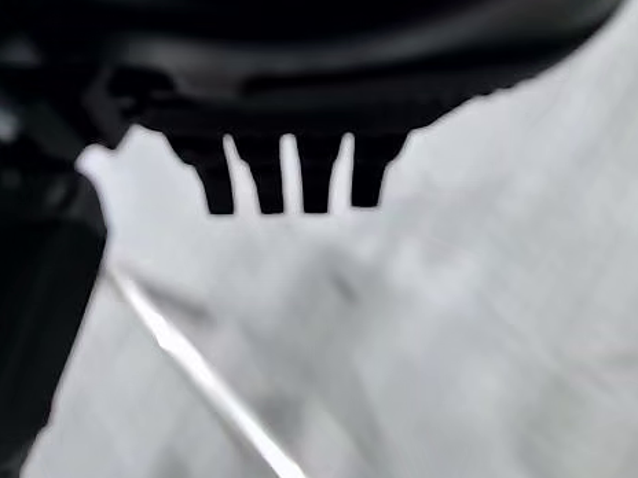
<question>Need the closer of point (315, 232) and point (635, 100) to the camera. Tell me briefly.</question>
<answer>Point (635, 100), by the look of it.</answer>
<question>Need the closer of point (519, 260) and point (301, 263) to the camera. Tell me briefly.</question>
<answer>Point (519, 260), by the look of it.</answer>
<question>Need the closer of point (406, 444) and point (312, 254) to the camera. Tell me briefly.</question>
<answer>Point (406, 444), by the look of it.</answer>
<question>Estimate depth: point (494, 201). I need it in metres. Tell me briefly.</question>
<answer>Roughly 0.668 meters from the viewpoint.</answer>
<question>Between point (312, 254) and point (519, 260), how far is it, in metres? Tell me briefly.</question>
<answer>0.353 meters or so.</answer>
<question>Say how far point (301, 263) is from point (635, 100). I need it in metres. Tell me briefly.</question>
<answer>Just about 0.584 meters.</answer>
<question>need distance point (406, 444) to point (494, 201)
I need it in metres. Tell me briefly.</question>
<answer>roughly 0.399 meters</answer>
